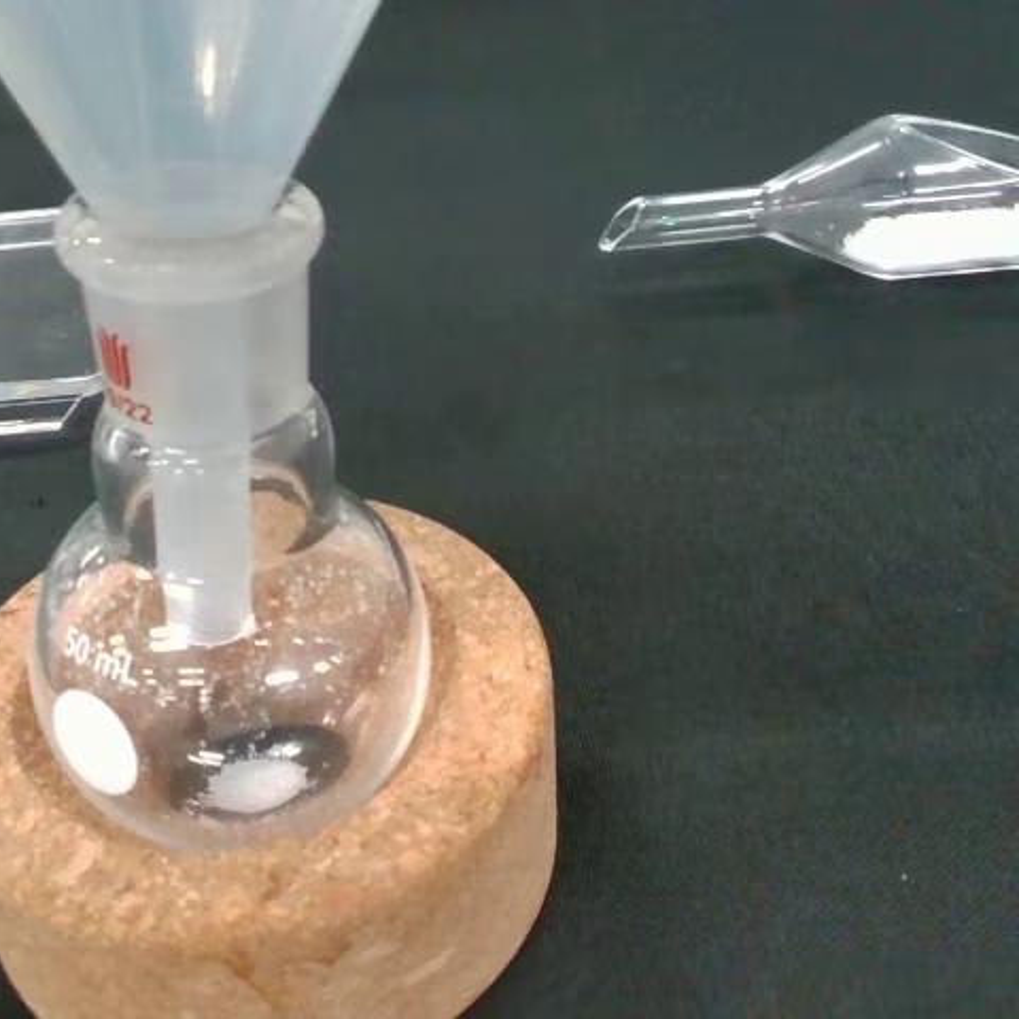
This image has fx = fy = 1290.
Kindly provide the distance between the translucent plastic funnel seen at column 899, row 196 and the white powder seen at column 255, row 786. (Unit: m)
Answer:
0.217 m.
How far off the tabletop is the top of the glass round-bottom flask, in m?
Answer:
0.067 m.
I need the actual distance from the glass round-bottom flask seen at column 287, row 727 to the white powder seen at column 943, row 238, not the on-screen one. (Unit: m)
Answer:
0.214 m.
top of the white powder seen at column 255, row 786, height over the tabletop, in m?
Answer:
0.038 m.
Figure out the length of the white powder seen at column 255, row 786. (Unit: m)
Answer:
0.010 m.
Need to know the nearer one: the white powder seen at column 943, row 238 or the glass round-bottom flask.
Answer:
The glass round-bottom flask.
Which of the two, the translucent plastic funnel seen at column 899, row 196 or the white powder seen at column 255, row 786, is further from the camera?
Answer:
The translucent plastic funnel.
